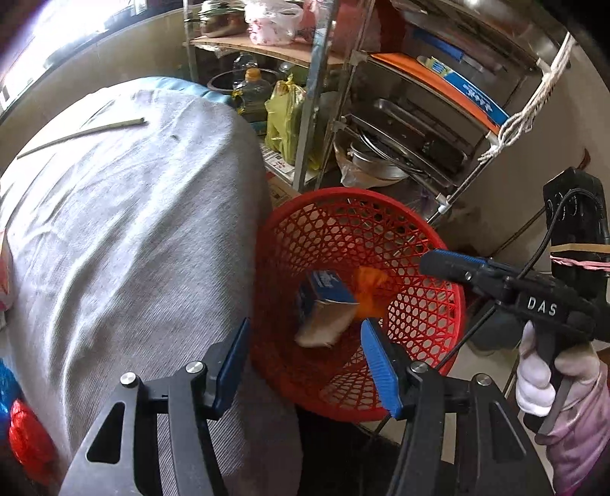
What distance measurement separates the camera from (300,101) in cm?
51.3

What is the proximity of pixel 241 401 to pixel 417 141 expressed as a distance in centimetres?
60.8

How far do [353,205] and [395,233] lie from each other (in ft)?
0.209

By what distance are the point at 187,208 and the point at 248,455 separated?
17.2 cm

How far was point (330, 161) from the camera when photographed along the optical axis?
60.7 centimetres

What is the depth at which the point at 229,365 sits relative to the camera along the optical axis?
8.2 cm

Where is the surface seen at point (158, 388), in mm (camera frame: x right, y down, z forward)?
(-53, 46, 63)

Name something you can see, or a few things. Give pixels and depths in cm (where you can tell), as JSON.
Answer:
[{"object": "orange bag", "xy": [368, 290], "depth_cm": 30.9}, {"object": "thin stick", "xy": [84, 132]}, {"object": "metal rack", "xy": [419, 126], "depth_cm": 49.1}, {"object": "red mesh basket", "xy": [419, 317]}, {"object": "grey-clothed table", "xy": [134, 229], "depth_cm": 14.4}, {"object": "blue carton", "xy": [324, 301]}]

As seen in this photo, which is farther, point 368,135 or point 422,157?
point 368,135

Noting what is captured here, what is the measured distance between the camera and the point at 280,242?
0.816 ft

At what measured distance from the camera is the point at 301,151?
56.0 cm

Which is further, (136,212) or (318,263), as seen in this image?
(318,263)

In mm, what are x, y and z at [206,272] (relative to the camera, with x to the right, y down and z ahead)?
(-61, 7, 138)

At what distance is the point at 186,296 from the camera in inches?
5.14

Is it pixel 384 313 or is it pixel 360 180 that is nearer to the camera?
pixel 384 313

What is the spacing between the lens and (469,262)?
134 millimetres

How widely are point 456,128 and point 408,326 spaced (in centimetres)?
71.6

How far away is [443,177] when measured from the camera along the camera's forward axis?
40.3cm
